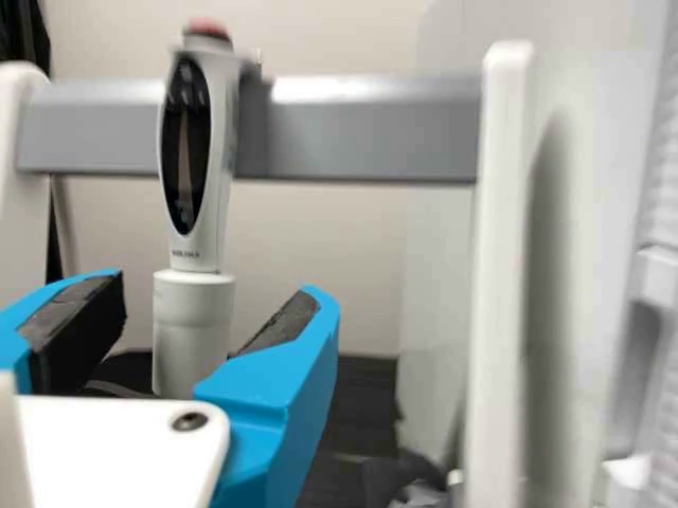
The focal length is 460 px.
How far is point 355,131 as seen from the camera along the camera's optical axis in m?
0.222

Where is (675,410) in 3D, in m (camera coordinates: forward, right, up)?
(0.163, 0.117, -0.054)

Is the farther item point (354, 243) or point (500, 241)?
point (354, 243)

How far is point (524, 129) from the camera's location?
0.663ft

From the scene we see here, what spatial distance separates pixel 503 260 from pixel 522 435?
0.113m

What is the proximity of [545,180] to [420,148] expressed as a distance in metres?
0.070

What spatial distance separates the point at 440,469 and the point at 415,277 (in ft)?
0.660

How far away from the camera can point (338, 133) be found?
0.224 meters

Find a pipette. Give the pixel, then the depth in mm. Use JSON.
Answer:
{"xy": [196, 160], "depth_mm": 188}

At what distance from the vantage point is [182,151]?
0.616ft

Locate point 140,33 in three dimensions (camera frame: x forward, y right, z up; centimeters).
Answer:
(91.6, -38.8, 43.5)

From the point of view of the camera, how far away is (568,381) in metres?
0.213

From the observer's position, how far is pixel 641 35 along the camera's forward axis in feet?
0.561

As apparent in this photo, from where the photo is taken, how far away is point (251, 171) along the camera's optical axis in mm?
231

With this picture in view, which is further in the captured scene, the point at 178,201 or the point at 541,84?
the point at 541,84

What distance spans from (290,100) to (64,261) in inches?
38.77

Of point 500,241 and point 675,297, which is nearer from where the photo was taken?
point 675,297

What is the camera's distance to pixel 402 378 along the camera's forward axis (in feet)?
1.808
